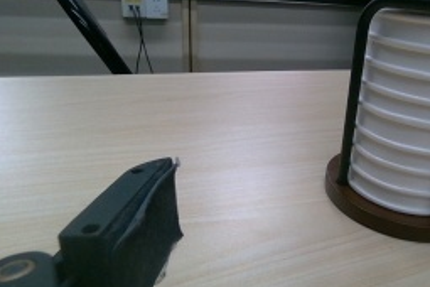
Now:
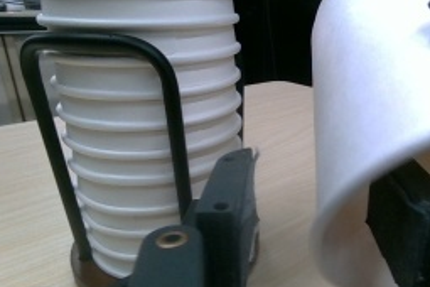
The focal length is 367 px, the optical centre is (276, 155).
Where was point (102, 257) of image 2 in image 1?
[362, 183]
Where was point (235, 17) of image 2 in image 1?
out of view
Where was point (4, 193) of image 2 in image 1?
[245, 123]
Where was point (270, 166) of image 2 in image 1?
out of view
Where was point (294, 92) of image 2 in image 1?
out of view
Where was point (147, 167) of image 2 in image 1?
out of view
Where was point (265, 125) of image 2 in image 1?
out of view
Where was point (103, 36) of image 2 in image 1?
out of view
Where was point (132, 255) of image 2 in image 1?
[395, 187]
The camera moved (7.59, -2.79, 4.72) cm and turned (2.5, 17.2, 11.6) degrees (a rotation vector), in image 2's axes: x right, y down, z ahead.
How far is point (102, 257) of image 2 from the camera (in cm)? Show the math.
Match in image 1: (362, 183)
Lens distortion: small
Corrected for the turn = (362, 183) rotated by (-2.5, -17.2, -11.6) degrees = (256, 192)
Parallax in x = 256 - 102 = 154 px
Pixels from centre = 256 - 276 = -20 px
Depth = (focal length * move right - pixels from centre * move ahead) / parallax = (367 * 7.59 - (-20) * 4.72) / 154 = (2785.53 - (-94.4)) / 154 = 2879.93 / 154 = 18.7 cm
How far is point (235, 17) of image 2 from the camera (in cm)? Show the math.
Match in image 1: out of view, so can't triangulate
Estimated depth: about 16.7 cm
